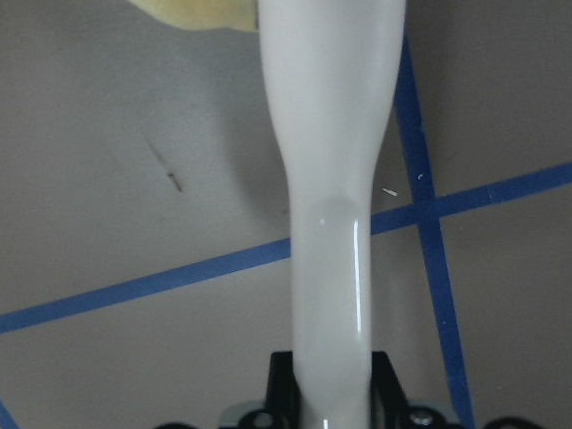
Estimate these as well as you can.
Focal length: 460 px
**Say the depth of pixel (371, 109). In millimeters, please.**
roughly 130mm

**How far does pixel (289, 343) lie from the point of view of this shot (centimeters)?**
roughly 23.2cm

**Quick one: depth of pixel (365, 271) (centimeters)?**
roughly 13.6cm

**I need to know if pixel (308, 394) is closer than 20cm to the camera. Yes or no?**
yes

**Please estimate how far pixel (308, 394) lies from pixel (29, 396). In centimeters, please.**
roughly 18.0cm

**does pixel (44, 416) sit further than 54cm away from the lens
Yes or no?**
no

